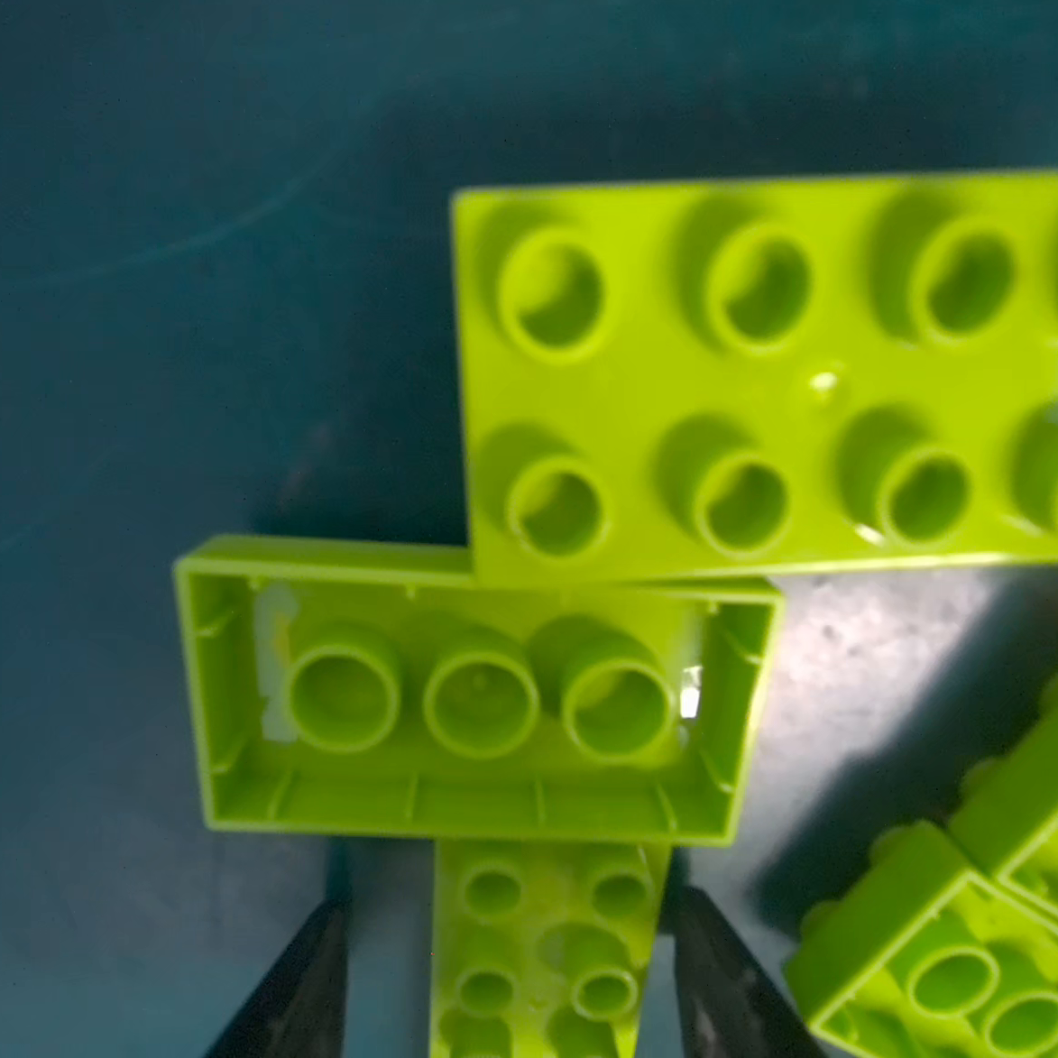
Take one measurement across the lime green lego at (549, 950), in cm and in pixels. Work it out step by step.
True size: about 3.1 cm
Edge pixels: (432, 948), (651, 953)
Apparent size = sqrt((651 - 432)^2 + (953 - 948)^2) = 219 px
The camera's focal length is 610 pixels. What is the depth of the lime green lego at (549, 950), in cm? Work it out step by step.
Depth = focal length * true size / apparent size = 610 * 3.1 / 219 = 8.6 cm
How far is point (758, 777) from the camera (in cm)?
8.9
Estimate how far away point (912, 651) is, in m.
0.083
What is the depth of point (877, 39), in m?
0.062
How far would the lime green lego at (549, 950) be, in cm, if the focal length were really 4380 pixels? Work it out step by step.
Depth = focal length * true size / apparent size = 4380 * 3.1 / 219 = 62.0 cm
